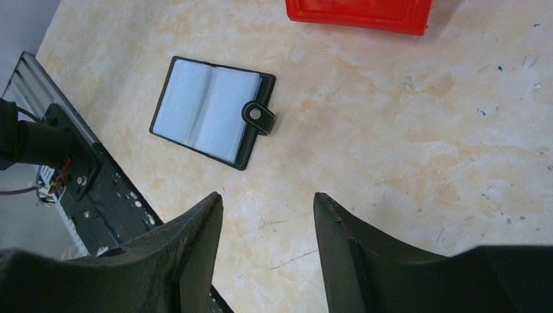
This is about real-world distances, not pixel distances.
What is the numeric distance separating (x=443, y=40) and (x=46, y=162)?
523 millimetres

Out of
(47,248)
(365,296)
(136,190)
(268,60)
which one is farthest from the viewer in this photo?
(47,248)

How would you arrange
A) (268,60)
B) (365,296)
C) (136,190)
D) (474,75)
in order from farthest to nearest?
(136,190) > (268,60) > (474,75) > (365,296)

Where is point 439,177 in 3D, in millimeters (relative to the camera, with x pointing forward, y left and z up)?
(212, -123, -14)

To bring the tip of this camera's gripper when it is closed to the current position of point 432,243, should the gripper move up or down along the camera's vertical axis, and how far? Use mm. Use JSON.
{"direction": "down", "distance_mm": 43}

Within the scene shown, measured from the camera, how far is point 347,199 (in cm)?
24.2

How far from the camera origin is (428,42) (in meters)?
0.228

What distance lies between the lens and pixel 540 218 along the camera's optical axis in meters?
0.182

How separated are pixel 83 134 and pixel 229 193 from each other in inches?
11.72

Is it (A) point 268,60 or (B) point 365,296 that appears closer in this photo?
(B) point 365,296

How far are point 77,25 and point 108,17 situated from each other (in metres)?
0.093

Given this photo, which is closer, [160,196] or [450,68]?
[450,68]

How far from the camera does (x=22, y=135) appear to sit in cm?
38.4

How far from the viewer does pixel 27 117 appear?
536mm

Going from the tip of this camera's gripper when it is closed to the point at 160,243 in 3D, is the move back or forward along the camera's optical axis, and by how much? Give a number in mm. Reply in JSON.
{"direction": "back", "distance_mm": 68}

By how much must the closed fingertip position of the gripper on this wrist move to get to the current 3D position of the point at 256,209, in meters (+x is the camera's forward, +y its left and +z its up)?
(0.133, 0.016, -0.031)

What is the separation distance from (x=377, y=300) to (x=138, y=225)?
0.359 m

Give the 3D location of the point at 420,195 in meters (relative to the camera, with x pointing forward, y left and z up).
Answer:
(0.216, -0.111, -0.029)

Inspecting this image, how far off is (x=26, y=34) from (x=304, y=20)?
2.121 ft

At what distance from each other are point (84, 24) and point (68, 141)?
219 millimetres

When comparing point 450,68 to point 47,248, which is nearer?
point 450,68

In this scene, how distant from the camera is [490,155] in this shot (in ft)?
0.652

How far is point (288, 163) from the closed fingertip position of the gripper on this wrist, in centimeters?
12.5

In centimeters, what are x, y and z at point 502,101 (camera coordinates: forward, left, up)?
(20.0, -16.2, 4.1)

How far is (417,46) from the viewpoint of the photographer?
0.231 m

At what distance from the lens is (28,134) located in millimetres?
387

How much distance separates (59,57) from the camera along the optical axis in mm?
519
